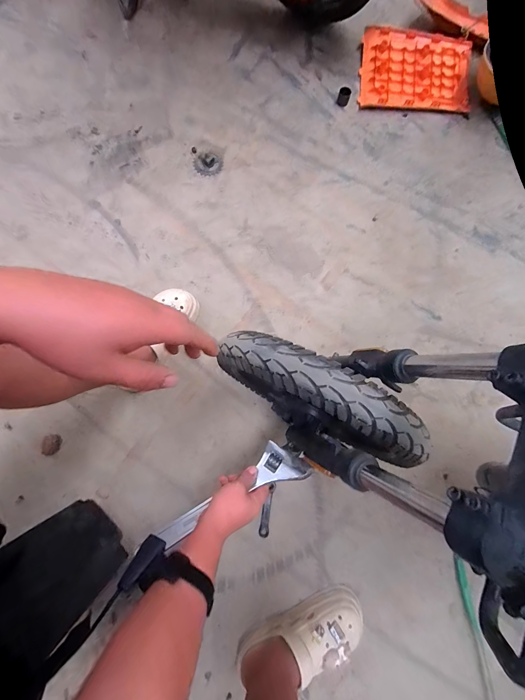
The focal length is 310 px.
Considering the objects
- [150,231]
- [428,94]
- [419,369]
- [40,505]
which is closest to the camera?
[419,369]

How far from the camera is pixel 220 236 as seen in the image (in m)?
0.823

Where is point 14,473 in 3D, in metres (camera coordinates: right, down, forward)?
(-0.565, 0.281, 0.699)

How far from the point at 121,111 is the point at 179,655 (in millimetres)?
1191

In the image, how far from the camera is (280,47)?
97.3 cm

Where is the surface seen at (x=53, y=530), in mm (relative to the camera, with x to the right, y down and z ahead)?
(-373, 321, 545)

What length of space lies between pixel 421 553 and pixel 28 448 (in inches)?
37.03

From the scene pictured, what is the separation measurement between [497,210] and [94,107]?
3.819ft

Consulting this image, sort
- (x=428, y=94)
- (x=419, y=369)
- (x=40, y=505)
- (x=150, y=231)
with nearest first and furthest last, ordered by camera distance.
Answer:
(x=419, y=369) < (x=40, y=505) < (x=150, y=231) < (x=428, y=94)

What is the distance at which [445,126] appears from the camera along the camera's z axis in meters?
0.897

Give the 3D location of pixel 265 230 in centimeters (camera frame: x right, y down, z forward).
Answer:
(0.9, -32.2, 82.9)

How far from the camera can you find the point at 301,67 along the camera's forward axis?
0.959 metres

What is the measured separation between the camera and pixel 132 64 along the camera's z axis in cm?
91.1

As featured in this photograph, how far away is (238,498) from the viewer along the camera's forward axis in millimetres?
500

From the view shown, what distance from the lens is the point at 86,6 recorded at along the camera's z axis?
0.919 meters

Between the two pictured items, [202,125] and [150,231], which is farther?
[202,125]

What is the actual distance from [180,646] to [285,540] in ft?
1.358

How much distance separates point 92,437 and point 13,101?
3.207ft

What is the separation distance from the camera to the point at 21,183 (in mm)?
859

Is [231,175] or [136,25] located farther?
[136,25]

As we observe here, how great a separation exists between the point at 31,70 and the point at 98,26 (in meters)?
0.250

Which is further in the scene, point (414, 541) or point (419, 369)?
point (414, 541)

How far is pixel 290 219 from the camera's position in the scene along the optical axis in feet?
2.765
